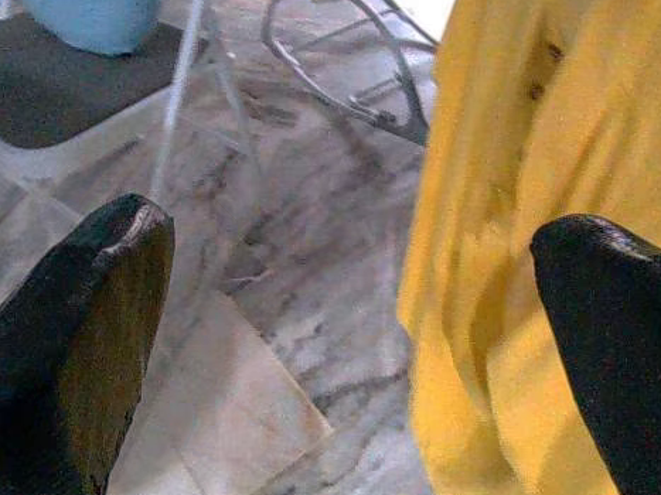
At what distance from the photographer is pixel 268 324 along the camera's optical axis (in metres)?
0.996

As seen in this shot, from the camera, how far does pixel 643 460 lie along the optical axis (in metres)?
0.079

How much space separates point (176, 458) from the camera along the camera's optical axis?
33.29 inches

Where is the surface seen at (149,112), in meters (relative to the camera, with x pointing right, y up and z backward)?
(-0.249, 0.185, -0.772)

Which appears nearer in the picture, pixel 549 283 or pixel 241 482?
pixel 549 283

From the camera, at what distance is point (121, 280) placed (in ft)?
0.247

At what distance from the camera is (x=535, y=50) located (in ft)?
1.244

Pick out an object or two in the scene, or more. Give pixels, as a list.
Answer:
- yellow shirt [575,180]

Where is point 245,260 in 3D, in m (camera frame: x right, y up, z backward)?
(-0.160, -0.024, -1.080)

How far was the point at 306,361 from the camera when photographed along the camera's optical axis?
955 mm

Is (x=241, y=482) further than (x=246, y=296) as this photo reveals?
No

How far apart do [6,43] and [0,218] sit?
409 millimetres

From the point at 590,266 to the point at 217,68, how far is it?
81.1cm

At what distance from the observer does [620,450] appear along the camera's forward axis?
0.085m

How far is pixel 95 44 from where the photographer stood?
82.0 centimetres

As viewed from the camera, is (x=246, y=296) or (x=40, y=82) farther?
(x=246, y=296)

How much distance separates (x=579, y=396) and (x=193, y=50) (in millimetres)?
760

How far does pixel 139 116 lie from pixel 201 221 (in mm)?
398
